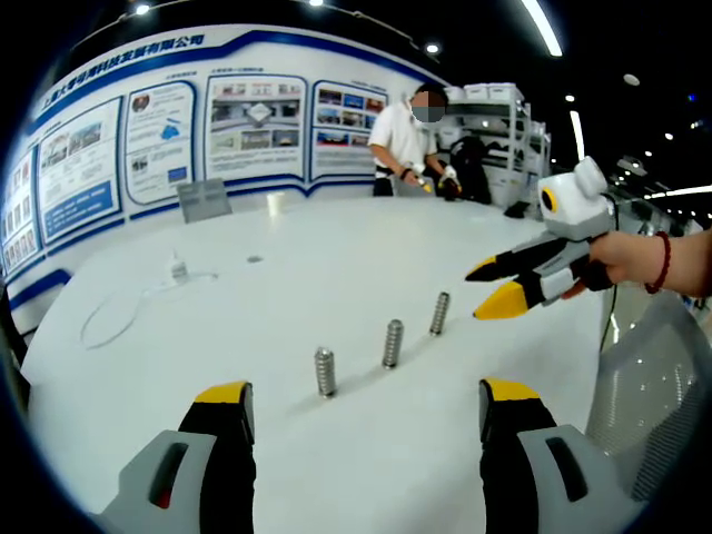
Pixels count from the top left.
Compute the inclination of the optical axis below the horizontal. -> Roughly 25 deg.
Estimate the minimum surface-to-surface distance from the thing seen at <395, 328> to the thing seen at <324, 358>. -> Roughly 5.8 cm.
